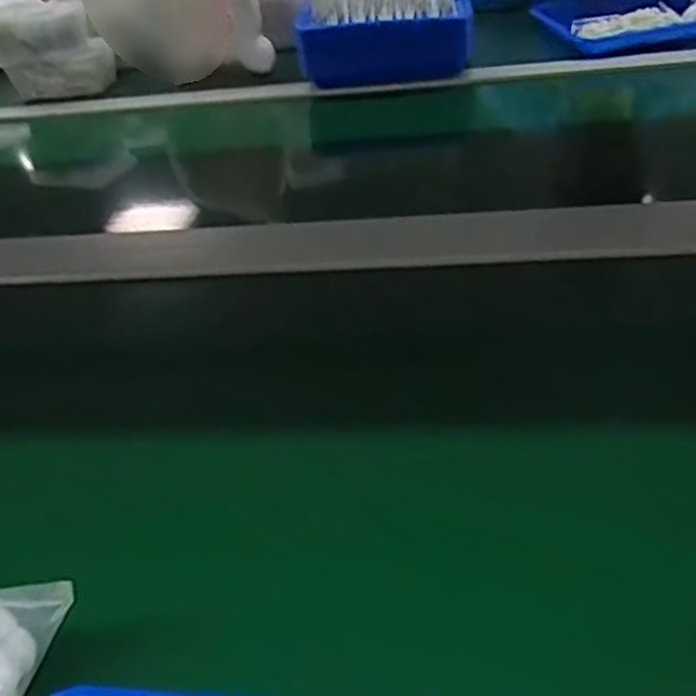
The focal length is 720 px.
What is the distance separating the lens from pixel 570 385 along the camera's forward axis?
0.76 metres

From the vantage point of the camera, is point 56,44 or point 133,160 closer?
point 56,44

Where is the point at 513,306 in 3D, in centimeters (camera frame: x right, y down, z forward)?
(17.8, -4.5, 76.7)

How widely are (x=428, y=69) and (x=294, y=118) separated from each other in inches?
8.48

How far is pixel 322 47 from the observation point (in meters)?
1.00

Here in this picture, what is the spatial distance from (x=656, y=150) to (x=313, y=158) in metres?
0.60

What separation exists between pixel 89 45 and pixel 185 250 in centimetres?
52.4

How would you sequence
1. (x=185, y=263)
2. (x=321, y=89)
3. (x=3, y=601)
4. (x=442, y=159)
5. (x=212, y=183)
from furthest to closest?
(x=212, y=183), (x=442, y=159), (x=321, y=89), (x=185, y=263), (x=3, y=601)

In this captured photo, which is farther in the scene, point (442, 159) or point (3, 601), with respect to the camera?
point (442, 159)

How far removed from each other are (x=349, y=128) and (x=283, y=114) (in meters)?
0.10

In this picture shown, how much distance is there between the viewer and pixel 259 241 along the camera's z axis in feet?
2.49

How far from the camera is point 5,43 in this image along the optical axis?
108.6 cm

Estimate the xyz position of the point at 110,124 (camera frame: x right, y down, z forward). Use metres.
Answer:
(-0.382, -0.360, 1.168)

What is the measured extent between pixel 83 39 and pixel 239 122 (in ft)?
0.83

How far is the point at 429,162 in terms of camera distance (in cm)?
115.9

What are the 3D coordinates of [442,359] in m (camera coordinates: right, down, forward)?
(0.105, 0.013, 0.795)

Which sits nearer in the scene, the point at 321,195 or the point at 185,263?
the point at 185,263

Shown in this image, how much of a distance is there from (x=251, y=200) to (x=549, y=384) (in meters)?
0.70

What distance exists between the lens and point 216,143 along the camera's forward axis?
116.5cm

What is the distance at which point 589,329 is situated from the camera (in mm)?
747

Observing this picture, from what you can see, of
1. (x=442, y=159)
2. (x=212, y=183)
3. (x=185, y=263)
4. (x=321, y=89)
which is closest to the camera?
(x=185, y=263)

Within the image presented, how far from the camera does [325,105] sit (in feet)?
3.53

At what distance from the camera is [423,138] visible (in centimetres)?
112.1
